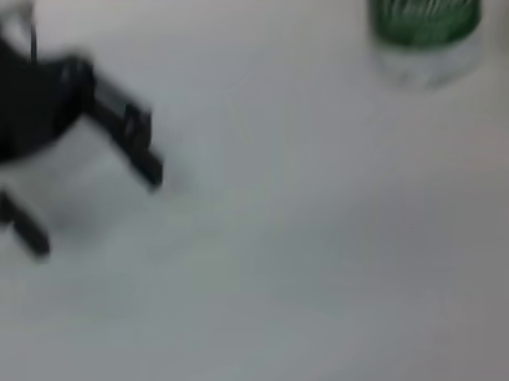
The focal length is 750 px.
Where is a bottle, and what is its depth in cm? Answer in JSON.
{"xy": [424, 25], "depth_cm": 38.0}
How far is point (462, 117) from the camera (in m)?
0.412
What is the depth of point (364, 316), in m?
0.353
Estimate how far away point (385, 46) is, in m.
0.408
